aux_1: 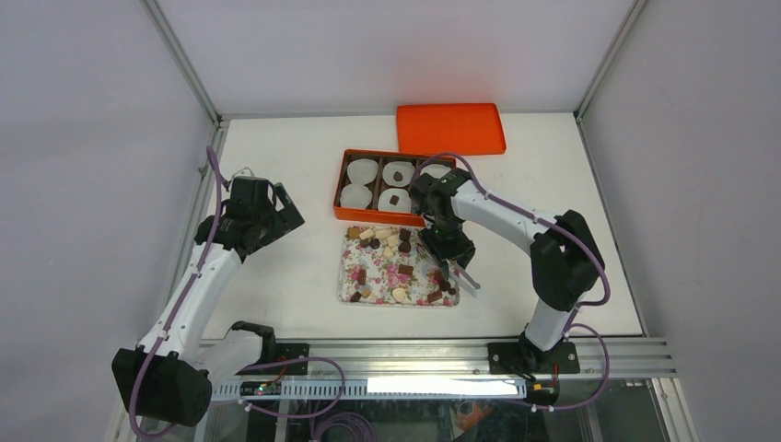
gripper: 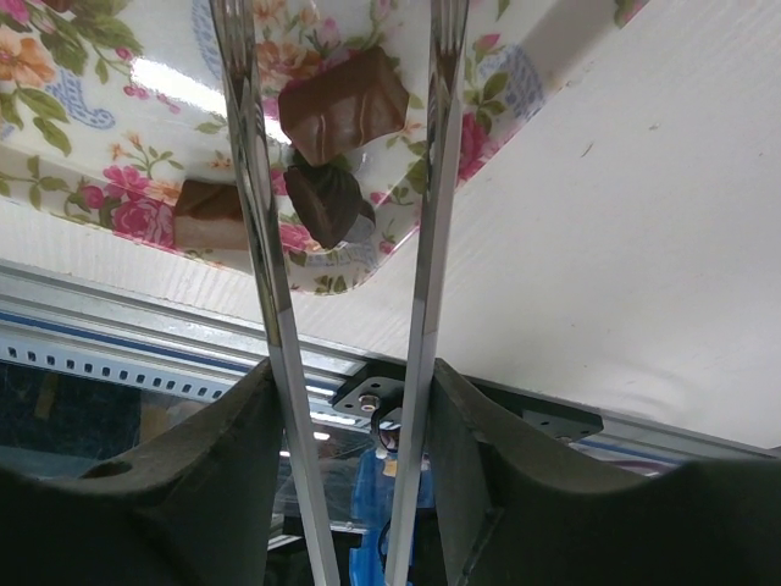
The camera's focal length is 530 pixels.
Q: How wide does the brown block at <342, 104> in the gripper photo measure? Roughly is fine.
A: 23 millimeters
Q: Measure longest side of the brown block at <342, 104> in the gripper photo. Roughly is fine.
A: 37 millimeters
